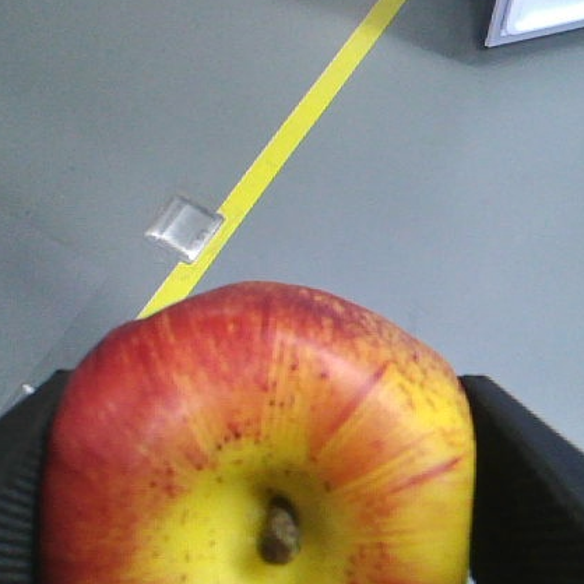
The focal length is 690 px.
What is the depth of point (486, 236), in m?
1.224
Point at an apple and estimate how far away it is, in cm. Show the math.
Position in the image: (259, 447)
Edge pixels: (48, 444), (472, 444)
Size in the image = 472 - 48 = 424 px
True size ≈ 6.4 cm
Distance from the camera = focal length × true size / size in the image = 690 × 6.4 / 424 = 10.4 cm
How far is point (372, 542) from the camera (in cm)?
9.9
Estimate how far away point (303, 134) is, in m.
1.376
